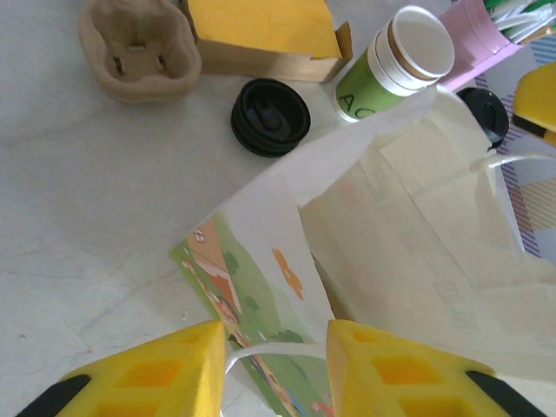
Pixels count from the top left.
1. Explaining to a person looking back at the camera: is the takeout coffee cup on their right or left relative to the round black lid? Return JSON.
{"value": "left"}
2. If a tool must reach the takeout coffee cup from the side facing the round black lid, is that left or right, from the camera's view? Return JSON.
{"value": "left"}
